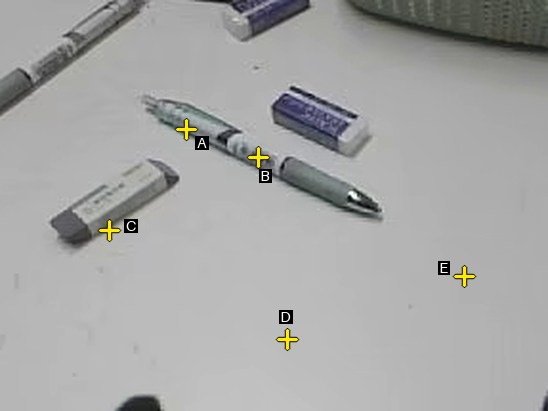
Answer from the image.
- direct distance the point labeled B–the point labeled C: 8 cm
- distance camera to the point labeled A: 49 cm
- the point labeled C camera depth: 45 cm
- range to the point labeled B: 47 cm
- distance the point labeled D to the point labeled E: 8 cm
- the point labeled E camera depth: 41 cm
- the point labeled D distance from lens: 40 cm
